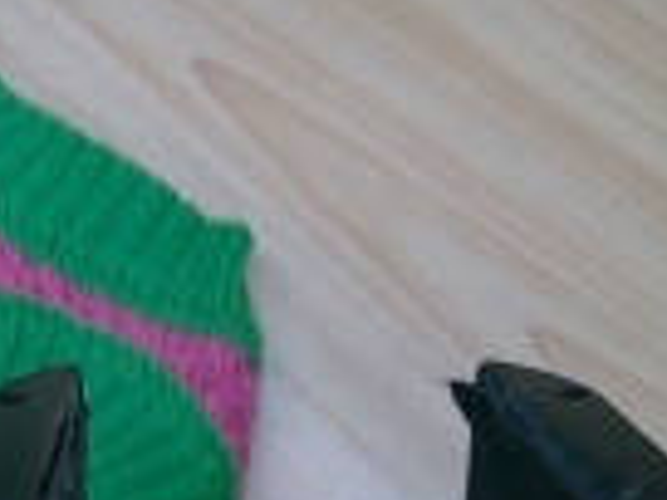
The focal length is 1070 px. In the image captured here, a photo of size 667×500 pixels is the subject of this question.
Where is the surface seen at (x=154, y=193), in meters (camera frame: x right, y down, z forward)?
(-0.028, -0.009, 0.168)

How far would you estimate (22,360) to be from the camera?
0.487ft

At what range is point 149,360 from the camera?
6.00 inches

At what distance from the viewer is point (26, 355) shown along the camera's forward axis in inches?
5.87

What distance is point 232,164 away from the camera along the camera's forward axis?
0.609 ft

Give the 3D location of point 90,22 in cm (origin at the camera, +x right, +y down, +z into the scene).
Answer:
(-4.5, -4.2, 19.9)

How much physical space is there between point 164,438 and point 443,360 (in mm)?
47

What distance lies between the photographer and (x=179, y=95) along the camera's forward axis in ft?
0.631

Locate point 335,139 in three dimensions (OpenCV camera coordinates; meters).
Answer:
(0.000, -0.019, 0.192)

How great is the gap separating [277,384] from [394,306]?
0.024 m

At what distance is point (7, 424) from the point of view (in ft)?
0.275

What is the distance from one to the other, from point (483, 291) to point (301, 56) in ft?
0.187

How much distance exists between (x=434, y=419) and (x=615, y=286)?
0.135ft

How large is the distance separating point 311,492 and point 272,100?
75mm

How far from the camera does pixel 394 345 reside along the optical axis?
0.558 ft

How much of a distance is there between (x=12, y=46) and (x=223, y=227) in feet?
0.190

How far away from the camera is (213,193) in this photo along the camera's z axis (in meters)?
0.181

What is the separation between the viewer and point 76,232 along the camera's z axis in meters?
0.162
